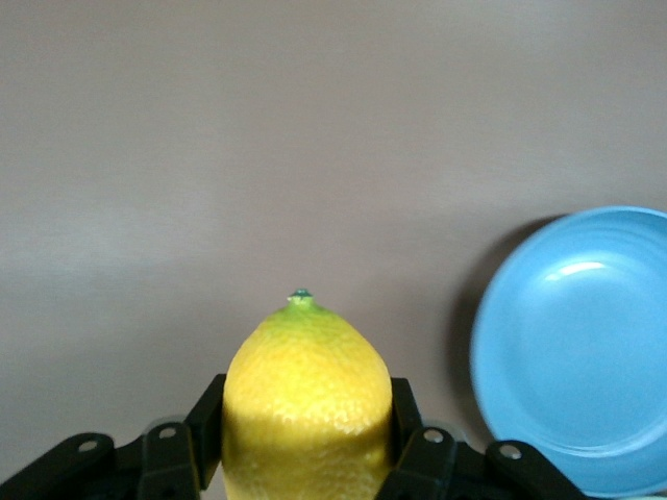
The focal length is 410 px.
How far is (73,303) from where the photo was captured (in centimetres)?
27.4

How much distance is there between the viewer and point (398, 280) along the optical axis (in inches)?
11.15

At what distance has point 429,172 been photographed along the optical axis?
0.282 meters

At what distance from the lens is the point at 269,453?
11.9 centimetres

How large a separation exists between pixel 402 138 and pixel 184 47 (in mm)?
160

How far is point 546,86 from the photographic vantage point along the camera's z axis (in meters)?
0.284

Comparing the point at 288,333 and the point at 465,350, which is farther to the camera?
the point at 465,350

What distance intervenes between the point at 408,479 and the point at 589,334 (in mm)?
254

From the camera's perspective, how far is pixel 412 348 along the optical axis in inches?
11.22

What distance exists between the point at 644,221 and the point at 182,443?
0.987ft

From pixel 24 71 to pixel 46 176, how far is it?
2.78 inches

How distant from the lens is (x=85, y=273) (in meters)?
0.274

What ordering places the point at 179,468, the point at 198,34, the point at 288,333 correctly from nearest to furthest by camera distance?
the point at 179,468, the point at 288,333, the point at 198,34

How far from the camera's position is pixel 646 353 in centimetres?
28.4

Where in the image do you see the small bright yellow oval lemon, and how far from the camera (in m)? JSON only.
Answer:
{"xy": [309, 400], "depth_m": 0.122}

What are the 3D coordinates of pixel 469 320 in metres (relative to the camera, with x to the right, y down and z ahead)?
(0.094, 0.047, 0.286)

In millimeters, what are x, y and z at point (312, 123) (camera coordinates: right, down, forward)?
(-17, -90, 277)

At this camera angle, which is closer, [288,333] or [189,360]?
[288,333]
